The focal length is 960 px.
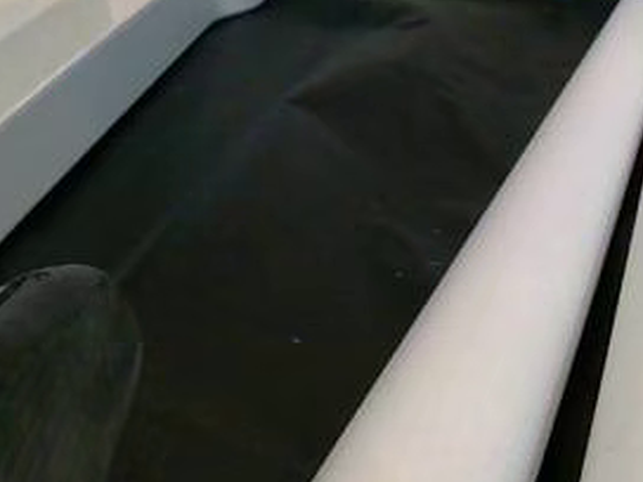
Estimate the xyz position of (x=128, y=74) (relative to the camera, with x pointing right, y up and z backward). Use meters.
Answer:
(-0.066, 0.057, -0.323)

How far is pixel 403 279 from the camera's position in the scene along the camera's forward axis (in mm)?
234

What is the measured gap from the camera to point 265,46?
14.92 inches

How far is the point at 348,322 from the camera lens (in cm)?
22.2

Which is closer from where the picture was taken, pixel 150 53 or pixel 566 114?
pixel 566 114

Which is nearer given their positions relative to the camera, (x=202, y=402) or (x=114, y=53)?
(x=202, y=402)

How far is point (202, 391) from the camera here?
8.12 inches

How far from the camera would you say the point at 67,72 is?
0.283 meters

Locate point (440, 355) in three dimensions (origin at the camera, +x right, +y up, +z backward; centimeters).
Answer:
(2.0, -1.9, -16.0)

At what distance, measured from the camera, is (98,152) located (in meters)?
0.305

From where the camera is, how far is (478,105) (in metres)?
0.302

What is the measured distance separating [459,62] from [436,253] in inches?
4.42

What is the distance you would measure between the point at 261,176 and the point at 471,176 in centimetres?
5.9

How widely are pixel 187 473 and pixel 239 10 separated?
0.877 feet

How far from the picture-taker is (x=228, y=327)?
8.78 inches

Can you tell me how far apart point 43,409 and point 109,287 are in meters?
0.021

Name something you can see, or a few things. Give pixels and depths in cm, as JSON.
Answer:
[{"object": "legs", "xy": [507, 294], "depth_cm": 17.4}]

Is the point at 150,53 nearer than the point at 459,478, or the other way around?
the point at 459,478
